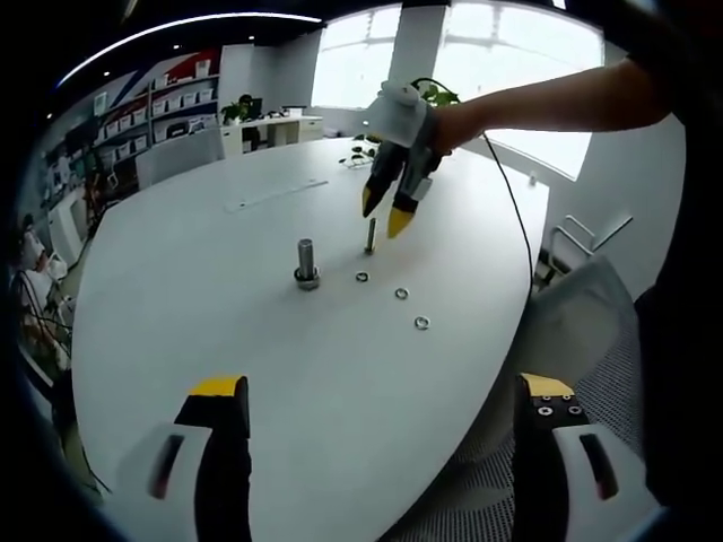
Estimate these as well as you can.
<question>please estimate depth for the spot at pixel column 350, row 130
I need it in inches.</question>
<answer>approx. 119 inches</answer>
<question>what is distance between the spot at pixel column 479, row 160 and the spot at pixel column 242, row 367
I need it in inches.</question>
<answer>approx. 70 inches</answer>
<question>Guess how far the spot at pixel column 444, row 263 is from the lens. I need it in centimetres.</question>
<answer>approx. 40 centimetres</answer>
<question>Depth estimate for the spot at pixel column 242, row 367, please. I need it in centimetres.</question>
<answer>approx. 21 centimetres</answer>
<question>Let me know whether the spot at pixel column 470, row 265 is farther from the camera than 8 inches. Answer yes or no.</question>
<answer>yes</answer>
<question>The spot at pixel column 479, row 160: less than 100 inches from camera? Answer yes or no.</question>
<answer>yes</answer>
